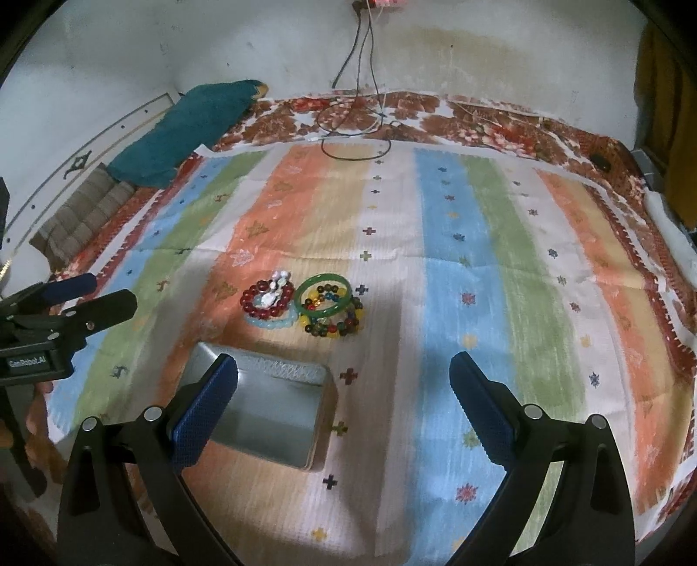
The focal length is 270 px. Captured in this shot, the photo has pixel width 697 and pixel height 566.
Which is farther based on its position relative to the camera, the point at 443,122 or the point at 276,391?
the point at 443,122

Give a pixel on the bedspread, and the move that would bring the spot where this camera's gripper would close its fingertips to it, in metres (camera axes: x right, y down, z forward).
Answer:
(458,261), offset (0.153, -0.069, 0.222)

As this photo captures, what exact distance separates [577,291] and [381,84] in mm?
890

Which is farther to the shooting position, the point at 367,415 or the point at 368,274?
the point at 368,274

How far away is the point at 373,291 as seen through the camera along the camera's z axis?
335mm

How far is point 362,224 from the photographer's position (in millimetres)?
417

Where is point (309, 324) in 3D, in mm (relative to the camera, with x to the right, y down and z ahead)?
(-45, 46, 313)

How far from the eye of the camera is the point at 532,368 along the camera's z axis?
0.812ft

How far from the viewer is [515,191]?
469mm

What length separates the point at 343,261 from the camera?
37.2cm

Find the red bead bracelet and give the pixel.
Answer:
(266, 301)

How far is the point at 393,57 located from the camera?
2.179 ft

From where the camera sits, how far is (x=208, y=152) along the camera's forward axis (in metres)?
0.677

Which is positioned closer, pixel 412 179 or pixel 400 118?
pixel 412 179

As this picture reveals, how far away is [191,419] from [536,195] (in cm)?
65.8

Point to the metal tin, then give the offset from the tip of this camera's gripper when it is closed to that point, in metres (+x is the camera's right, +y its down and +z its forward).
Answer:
(262, 414), offset (-0.089, 0.096, 0.115)

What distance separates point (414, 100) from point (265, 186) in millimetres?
603

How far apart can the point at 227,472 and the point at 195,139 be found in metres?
0.879

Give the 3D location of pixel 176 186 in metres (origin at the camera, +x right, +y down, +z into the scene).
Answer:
(-0.459, -0.265, 0.579)

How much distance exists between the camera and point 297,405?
24.7 centimetres
